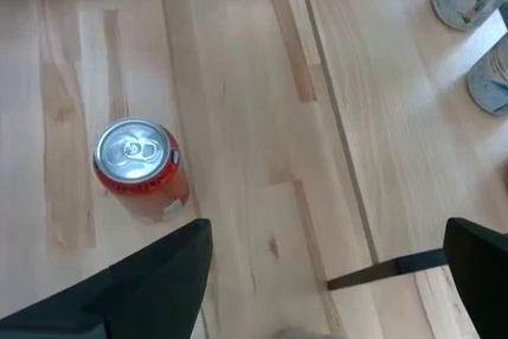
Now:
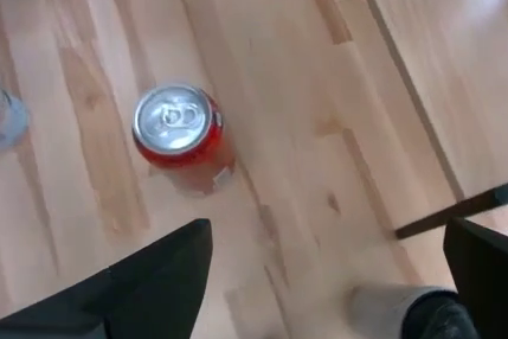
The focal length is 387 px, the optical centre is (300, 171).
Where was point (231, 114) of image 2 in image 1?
[192, 151]
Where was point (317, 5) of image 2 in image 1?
[291, 65]
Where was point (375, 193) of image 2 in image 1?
[315, 244]
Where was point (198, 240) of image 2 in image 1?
on the gripper
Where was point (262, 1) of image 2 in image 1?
[241, 53]
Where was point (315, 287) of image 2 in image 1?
[243, 325]
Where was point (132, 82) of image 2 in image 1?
[105, 105]
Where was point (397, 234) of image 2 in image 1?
[328, 285]
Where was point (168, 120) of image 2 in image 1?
[129, 151]
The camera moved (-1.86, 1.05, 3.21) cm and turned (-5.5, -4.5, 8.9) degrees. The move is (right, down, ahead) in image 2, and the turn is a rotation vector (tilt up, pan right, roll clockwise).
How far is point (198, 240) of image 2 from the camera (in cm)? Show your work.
Match in image 1: it moves with the camera, so can't triangulate
Estimated depth ≈ 9.3 cm
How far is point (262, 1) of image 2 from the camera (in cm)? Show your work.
Match in image 1: (241, 53)
Lens distortion: small
With the camera's turn undone = (241, 53) rotated by (5.5, 4.5, -8.9) degrees = (249, 21)
Shift in y = 21 - 1 = 20 px
Pixels from centre = 21 - 171 = -150 px
Depth = (focal length · move down - pixels from centre · move ahead) / shift = (387 · 1.05 - (-150) · 3.21) / 20 = (406.35 - (-481.5)) / 20 = 887.85 / 20 = 44.4 cm
